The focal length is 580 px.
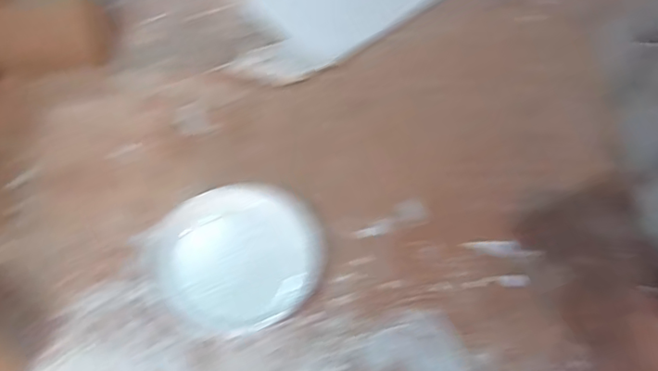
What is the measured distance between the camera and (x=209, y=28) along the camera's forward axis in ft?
2.794

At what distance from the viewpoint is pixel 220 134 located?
2.554 feet

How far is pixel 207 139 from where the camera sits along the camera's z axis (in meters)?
0.774

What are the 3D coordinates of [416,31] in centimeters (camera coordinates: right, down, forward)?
(13.1, -22.9, 86.1)

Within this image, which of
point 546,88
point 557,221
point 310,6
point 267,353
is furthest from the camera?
point 310,6

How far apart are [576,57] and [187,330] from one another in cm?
63.2

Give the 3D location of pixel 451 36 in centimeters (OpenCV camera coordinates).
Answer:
(18.2, -22.0, 85.4)

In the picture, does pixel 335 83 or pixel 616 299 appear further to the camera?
pixel 335 83

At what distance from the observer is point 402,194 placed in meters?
0.775

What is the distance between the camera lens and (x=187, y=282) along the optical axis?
60.6 centimetres

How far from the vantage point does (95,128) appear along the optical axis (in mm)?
767

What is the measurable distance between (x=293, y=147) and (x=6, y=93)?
0.391 metres

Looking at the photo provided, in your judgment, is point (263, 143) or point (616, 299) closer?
point (616, 299)

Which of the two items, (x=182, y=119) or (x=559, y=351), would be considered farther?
(x=182, y=119)

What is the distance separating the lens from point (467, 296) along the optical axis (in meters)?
0.651

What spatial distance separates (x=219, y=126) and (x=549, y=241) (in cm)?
45.1

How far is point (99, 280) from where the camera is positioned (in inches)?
25.78

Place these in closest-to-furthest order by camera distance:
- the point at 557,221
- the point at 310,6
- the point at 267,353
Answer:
the point at 267,353
the point at 557,221
the point at 310,6

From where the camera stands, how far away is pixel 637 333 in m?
0.645

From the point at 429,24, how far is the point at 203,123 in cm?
36.7

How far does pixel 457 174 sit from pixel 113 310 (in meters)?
0.461

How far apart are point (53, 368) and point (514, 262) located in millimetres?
517

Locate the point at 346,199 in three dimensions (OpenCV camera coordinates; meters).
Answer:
(0.023, 0.019, 0.762)
